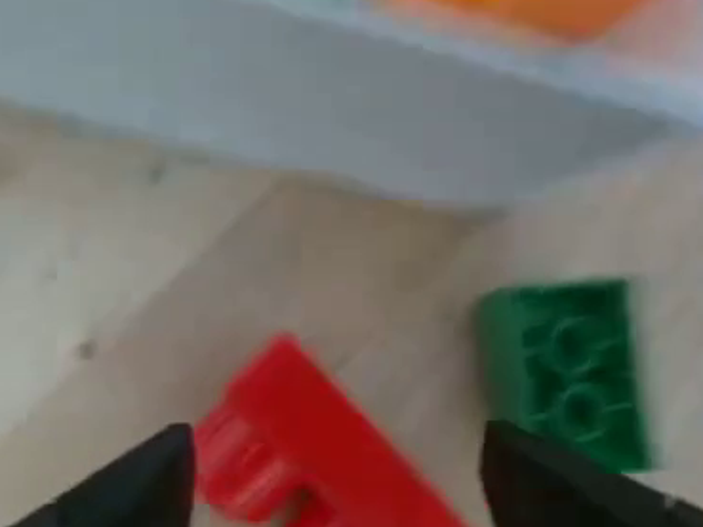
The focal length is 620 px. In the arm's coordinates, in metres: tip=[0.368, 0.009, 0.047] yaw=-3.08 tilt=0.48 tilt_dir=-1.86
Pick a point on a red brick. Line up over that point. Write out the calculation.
Red brick: pixel (326, 501)
Spot straight below the gripper: (308, 435)
Offset right in the image ≈ 0.005 m
Offset up in the image ≈ -0.014 m
Image right, in the arm's axes = (cos(yaw), sin(yaw)) = (cos(-3.08), sin(-3.08)) = (-0.998, -0.062)
Image up, in the arm's axes = (-sin(yaw), cos(yaw)) = (0.062, -0.998)
Move = offset right * image right + offset up * image up = 0.005 * (-0.998, -0.062) + (-0.014) * (0.062, -0.998) = (-0.006, 0.014) m
Goal = tip + move = (0.368, 0.009) + (-0.006, 0.014) = (0.362, 0.023) m
Distance to move = sqrt((-0.006)^2 + 0.014^2) = 0.015 m
Lined up before the move (within 0.02 m)? 0.015 < 0.02, so yes
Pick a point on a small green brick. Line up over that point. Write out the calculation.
Small green brick: pixel (572, 368)
Spot straight below the gripper: (308, 435)
Offset right in the image ≈ 0.064 m
Offset up in the image ≈ 0.015 m
Image right, in the arm's axes = (cos(yaw), sin(yaw)) = (cos(-3.08), sin(-3.08)) = (-0.998, -0.062)
Image up, in the arm's axes = (-sin(yaw), cos(yaw)) = (0.062, -0.998)
Move = offset right * image right + offset up * image up = 0.064 * (-0.998, -0.062) + 0.015 * (0.062, -0.998) = (-0.063, -0.019) m
Goal = tip + move = (0.368, 0.009) + (-0.063, -0.019) = (0.305, -0.010) m
Distance to move = sqrt((-0.063)^2 + (-0.019)^2) = 0.066 m
Lined up before the move (within 0.02 m)? 0.066 >= 0.02, so no
